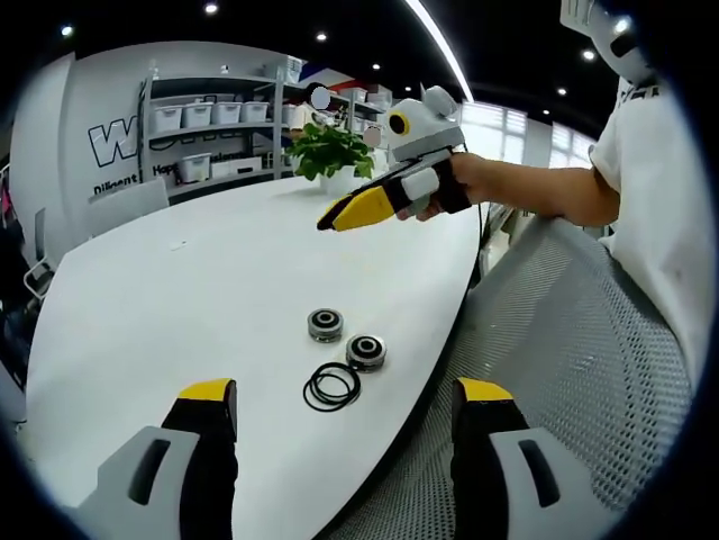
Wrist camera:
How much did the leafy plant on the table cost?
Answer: Can't tell from the photo.
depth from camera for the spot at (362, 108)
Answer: roughly 3.571 m
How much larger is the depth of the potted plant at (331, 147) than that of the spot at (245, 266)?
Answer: roughly 0.422 m
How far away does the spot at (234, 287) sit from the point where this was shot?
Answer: roughly 0.343 m
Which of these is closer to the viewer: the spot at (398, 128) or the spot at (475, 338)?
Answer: the spot at (398, 128)
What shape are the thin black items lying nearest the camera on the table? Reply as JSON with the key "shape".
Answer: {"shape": "ring"}
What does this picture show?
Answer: A fisheye view from a gripper shows a white table with two round metal parts, some black rings and a leafy plant, while a person at the right holds another gripper over it.
